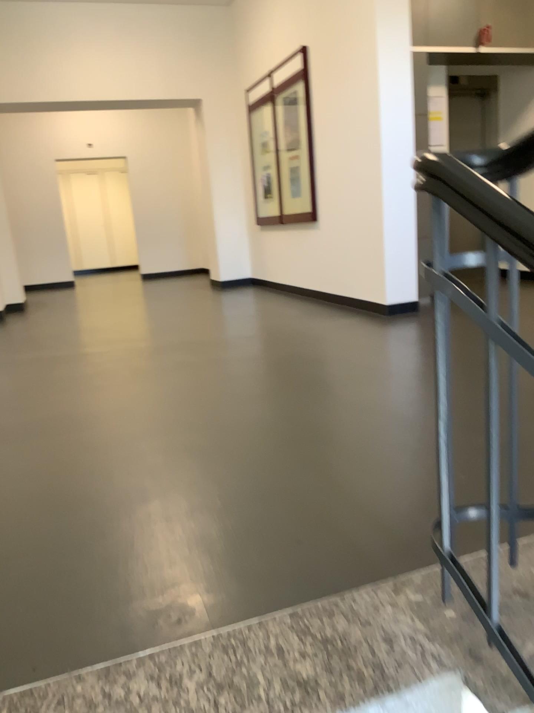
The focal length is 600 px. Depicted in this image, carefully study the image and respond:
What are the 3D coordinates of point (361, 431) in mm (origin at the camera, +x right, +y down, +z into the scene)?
(386, 334, 2410)

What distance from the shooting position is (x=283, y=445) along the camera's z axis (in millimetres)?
2342

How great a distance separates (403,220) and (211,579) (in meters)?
3.79

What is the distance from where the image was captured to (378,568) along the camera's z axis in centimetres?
148

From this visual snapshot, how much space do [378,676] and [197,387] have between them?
2254 mm

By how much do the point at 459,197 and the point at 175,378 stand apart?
2.64 meters

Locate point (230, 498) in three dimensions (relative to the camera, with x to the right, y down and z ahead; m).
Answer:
(-0.11, 0.48, 1.91)

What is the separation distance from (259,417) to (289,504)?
2.92 ft

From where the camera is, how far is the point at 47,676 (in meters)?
1.20

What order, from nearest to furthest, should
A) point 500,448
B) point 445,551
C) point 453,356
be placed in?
point 500,448 < point 453,356 < point 445,551

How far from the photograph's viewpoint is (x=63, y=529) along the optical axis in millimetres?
1784

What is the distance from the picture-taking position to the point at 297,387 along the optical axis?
10.2ft

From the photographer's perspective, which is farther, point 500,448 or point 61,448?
point 61,448

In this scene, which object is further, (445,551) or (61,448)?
(61,448)

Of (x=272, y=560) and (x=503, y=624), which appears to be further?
(x=272, y=560)

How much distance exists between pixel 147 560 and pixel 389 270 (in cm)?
367

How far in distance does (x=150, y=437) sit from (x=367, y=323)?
2.48 metres

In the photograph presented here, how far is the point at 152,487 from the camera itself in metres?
2.04

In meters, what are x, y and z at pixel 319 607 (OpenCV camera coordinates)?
(0.12, 0.58, 1.34)

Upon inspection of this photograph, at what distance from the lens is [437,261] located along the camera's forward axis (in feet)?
3.69

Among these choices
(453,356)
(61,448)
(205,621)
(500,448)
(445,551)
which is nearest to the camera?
(500,448)

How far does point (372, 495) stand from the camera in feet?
6.07

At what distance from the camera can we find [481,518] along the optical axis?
4.06 feet
